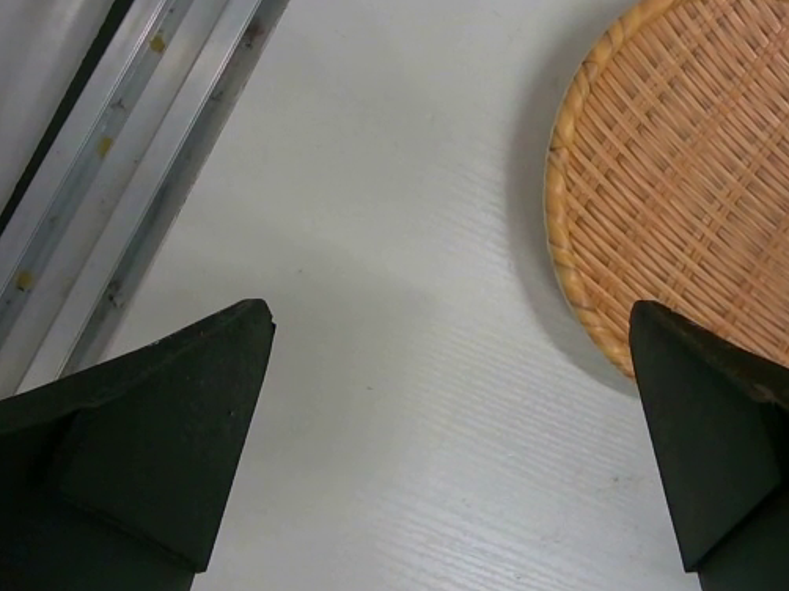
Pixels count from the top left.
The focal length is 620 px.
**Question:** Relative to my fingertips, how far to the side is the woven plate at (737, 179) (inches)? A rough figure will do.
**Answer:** right 4 inches

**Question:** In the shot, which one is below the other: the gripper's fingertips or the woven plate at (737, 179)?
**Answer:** the gripper's fingertips

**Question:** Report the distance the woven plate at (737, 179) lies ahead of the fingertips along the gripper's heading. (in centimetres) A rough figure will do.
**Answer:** about 10 centimetres

